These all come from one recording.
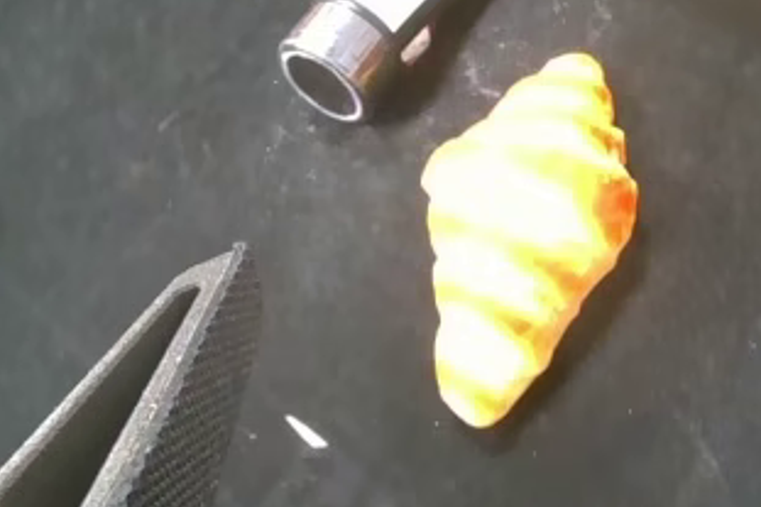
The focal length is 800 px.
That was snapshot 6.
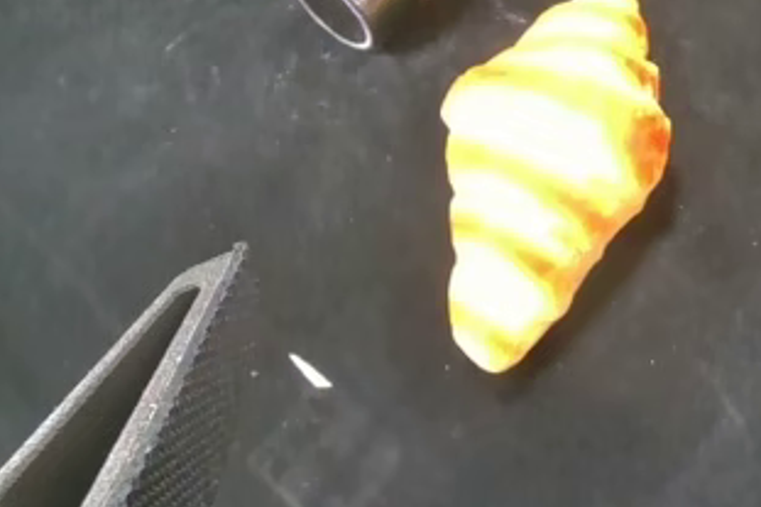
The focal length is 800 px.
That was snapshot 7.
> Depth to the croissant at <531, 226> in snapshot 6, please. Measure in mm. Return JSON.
{"answer_mm": 287}
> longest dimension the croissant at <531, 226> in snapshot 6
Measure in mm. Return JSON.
{"answer_mm": 117}
